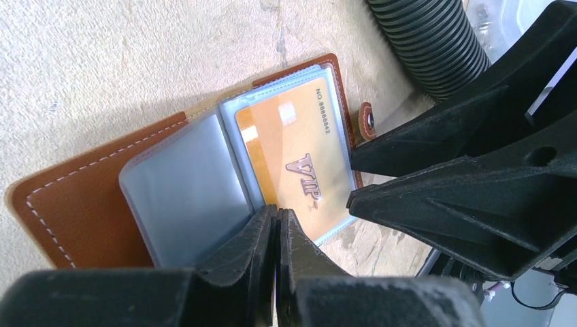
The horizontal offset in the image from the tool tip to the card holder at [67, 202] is 0.069 m to the left.
